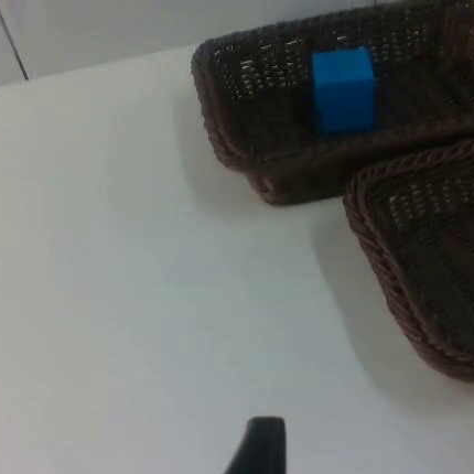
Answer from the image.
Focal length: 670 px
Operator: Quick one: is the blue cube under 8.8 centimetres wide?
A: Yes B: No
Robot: A
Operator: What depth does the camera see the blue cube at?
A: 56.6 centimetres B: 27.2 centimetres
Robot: A
